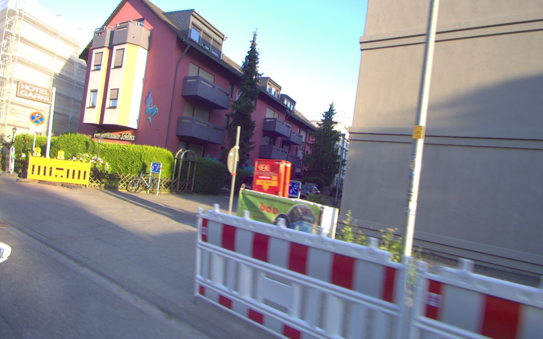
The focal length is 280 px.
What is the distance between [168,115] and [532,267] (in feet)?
63.1

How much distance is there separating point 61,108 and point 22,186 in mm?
27274

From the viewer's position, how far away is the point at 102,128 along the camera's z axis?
2248cm

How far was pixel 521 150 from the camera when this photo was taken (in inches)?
274

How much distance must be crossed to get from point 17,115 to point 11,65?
15.0 ft

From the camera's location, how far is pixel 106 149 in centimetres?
1576

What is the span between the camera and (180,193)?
1568 centimetres

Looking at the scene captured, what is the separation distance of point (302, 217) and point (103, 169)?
40.0ft

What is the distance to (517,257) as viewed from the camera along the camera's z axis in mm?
6775

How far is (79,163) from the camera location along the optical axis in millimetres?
12828

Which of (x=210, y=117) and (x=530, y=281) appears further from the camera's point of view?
(x=210, y=117)

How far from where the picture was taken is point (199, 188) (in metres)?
16.3

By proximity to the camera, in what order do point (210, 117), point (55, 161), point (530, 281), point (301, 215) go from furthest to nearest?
point (210, 117) > point (55, 161) > point (530, 281) > point (301, 215)

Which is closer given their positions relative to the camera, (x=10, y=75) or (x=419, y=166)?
(x=419, y=166)

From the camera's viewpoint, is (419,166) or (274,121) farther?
(274,121)

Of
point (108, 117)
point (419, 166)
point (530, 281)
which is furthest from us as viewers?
point (108, 117)

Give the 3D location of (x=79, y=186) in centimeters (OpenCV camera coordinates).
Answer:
(-847, 41, 1219)

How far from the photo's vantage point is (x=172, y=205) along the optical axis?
11.2m

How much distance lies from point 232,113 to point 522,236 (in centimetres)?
1993

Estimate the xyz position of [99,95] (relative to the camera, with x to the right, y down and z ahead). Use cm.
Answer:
(-1286, -585, 2066)

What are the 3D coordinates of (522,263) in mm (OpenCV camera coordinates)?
(6039, 2015, 6744)

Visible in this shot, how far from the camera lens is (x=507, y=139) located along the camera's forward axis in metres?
7.03

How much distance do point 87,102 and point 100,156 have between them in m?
10.2
